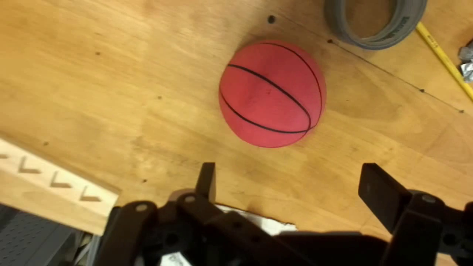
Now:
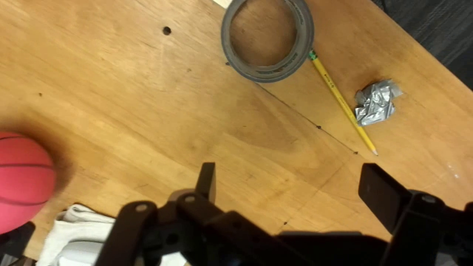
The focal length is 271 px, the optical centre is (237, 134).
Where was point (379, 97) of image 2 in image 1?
out of view
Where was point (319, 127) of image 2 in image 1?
[422, 90]
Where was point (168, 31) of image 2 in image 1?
[273, 20]
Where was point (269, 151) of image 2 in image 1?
[371, 122]
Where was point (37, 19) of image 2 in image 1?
[158, 29]
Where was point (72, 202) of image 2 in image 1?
hidden
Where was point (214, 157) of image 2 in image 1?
[317, 135]
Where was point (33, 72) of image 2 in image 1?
[154, 78]
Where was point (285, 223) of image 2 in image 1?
hidden
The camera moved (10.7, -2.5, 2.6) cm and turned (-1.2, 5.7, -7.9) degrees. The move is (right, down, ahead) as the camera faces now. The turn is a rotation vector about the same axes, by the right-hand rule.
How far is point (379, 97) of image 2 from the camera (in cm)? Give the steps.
Same point in image 1: out of view, so can't triangulate
Estimated depth ≈ 31.8 cm
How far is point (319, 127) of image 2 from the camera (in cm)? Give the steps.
Same point in image 1: (422, 90)
Lens distortion: small
Corrected for the turn = (422, 90) rotated by (1.2, -5.7, 7.9) degrees = (390, 110)
Shift in x = 390 - 319 = 71 px
Pixels from centre = 390 - 237 = 153 px
Depth = (focal length × move right - pixels from centre × move ahead) / shift = (271 × 10.7 - 153 × 2.6) / 71 = (2899.7 - 397.8) / 71 = 2501.9 / 71 = 35.2 cm
